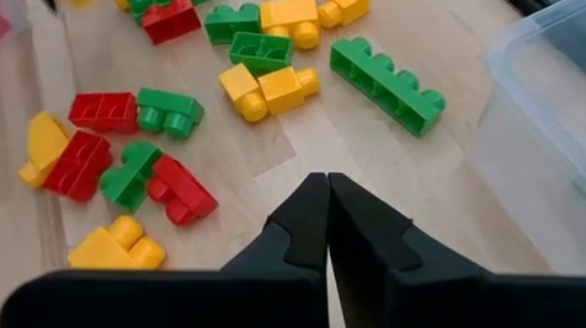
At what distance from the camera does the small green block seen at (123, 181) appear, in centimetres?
around 36.7 cm
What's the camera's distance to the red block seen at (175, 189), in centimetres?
around 35.9 cm
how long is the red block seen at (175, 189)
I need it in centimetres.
around 6.7 cm
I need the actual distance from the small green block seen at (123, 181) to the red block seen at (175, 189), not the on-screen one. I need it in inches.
around 2.0 in
